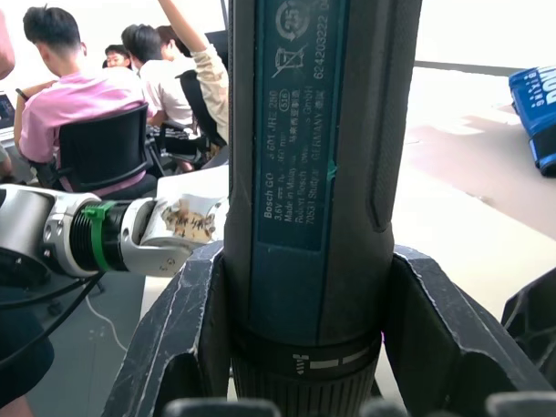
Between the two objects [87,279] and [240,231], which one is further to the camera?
[87,279]

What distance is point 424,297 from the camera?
0.07 metres

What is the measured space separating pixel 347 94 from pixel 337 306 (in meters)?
0.04

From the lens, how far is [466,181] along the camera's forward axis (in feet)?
1.51

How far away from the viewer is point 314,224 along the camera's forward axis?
66 millimetres

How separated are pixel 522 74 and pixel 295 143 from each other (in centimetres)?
67.9

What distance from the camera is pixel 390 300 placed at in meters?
0.08

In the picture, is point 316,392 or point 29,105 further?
point 29,105

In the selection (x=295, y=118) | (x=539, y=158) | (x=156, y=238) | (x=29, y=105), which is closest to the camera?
(x=295, y=118)

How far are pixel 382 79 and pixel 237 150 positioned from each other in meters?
0.03

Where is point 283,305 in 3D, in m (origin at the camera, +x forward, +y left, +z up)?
(0.072, -0.001, -0.020)

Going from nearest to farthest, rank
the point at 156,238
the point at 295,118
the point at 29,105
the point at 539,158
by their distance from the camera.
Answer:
the point at 295,118, the point at 156,238, the point at 539,158, the point at 29,105

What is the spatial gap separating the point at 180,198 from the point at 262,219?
0.20 m

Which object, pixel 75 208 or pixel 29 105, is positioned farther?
pixel 29 105

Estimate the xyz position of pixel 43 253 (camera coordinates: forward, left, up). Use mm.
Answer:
(264, 177, -34)

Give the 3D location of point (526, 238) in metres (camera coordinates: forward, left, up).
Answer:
(0.332, -0.235, -0.028)

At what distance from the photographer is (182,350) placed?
0.06 metres

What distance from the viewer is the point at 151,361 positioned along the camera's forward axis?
0.06 meters

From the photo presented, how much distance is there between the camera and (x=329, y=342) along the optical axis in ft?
0.24

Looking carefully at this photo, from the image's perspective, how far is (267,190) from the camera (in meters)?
0.07

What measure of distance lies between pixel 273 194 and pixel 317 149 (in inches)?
0.45

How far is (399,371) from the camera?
7.6 centimetres
